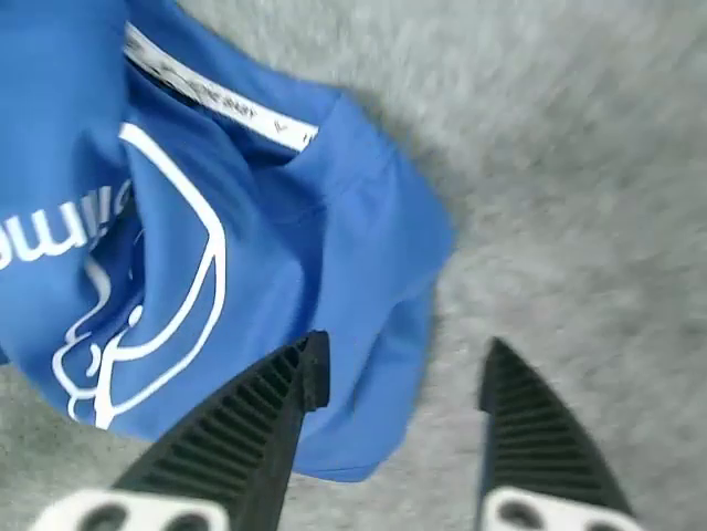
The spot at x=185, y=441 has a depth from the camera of 8.9cm.
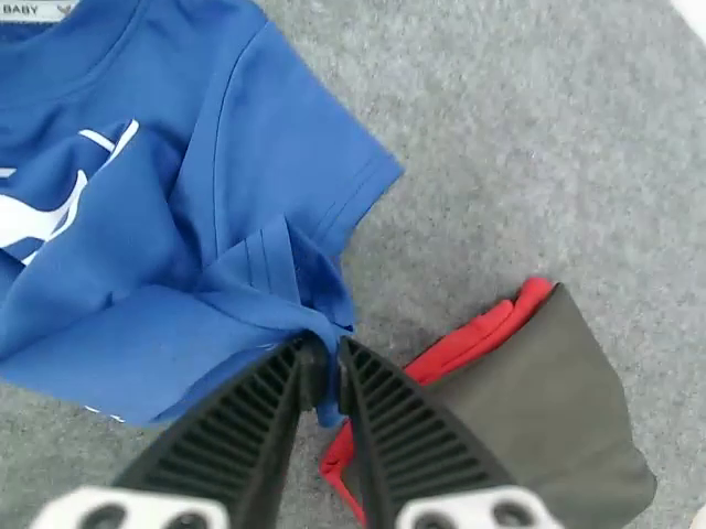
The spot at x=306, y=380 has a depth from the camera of 12.2cm.
